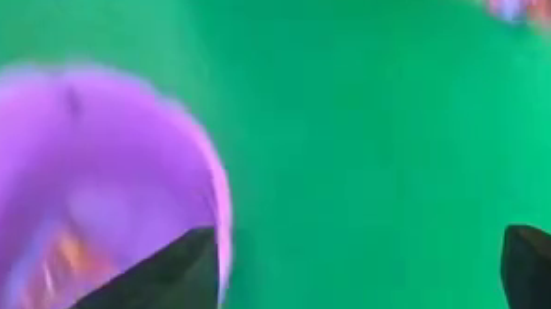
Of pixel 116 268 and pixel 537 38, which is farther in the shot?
pixel 537 38

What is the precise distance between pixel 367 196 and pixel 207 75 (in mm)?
156

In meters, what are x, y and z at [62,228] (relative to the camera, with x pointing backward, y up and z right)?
(-0.427, -0.051, -0.146)

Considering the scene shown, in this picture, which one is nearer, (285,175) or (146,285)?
(146,285)

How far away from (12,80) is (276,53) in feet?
0.70

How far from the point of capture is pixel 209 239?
0.324ft

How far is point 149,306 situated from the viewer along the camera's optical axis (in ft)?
0.24

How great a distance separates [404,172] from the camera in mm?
450

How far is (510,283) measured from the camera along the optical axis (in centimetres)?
10.2

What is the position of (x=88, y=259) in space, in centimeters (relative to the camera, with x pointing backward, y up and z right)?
(-42.2, -7.2, -12.7)

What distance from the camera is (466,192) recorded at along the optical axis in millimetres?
445

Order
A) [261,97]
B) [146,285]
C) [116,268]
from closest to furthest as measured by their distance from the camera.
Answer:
[146,285], [116,268], [261,97]

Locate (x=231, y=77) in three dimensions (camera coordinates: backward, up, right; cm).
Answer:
(-47.8, 6.1, -3.3)

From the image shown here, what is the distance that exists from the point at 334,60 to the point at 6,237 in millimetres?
269

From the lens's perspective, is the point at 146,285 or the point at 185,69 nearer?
the point at 146,285

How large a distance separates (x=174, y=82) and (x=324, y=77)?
0.387ft

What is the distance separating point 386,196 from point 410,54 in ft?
0.40

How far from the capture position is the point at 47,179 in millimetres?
407

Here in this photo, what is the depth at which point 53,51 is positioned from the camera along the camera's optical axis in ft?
1.60

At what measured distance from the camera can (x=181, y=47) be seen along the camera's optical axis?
1.598 feet

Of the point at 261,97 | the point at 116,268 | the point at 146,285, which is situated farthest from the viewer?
the point at 261,97

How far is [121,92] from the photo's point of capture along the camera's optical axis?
33.3 cm

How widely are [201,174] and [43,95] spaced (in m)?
0.10
